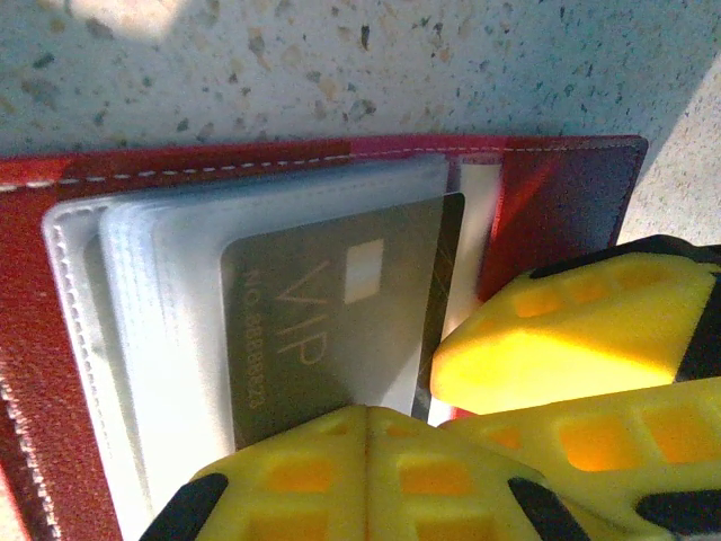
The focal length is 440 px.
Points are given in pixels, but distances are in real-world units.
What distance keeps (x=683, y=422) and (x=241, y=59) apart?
8.5cm

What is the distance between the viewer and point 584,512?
0.060 meters

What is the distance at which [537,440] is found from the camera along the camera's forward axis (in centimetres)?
7.0

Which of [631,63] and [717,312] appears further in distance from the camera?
[631,63]

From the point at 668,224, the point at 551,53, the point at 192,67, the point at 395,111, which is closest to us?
the point at 192,67

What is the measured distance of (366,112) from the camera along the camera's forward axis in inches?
3.18

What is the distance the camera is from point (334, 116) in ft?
0.253

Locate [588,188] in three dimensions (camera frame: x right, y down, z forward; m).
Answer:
(0.069, -0.025, 0.132)

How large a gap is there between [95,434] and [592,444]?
0.077 meters

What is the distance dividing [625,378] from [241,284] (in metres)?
0.091

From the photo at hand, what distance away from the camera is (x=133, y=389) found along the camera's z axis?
0.062 meters

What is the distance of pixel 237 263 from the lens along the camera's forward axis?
0.061 meters

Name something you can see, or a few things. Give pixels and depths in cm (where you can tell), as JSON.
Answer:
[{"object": "clear sleeves", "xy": [169, 293]}, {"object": "dark VIP card", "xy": [327, 326], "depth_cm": 7.7}]

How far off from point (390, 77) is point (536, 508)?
2.89 inches

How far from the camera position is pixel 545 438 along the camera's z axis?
7.0 cm

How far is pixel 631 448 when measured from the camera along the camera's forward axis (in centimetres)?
6.5

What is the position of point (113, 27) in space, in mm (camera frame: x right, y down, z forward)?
(-30, -30, 53)

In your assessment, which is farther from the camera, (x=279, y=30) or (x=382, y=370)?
(x=382, y=370)
